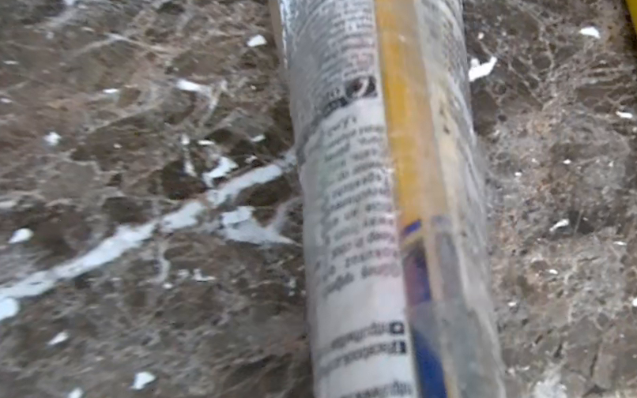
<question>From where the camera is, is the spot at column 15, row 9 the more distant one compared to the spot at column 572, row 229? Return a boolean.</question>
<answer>True</answer>
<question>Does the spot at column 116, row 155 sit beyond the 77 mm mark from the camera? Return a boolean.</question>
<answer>True</answer>
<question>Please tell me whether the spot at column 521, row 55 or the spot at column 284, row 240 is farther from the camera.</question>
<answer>The spot at column 521, row 55.</answer>
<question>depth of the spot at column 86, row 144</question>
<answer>185 mm.</answer>
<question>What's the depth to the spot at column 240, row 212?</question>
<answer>172 mm.</answer>
